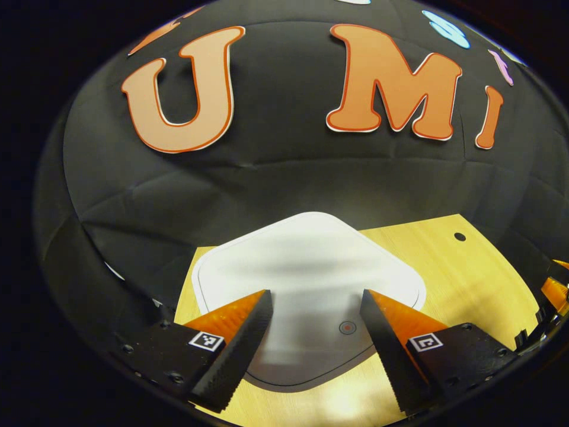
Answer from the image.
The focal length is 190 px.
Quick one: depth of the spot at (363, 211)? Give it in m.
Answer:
0.554 metres
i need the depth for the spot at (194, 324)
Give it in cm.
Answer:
8.8 centimetres
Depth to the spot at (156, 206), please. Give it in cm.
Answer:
46.5 centimetres
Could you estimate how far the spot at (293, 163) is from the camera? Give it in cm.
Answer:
41.3 centimetres
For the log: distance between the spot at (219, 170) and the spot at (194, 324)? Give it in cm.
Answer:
39.6 centimetres
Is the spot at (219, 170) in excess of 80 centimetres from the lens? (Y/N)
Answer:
N
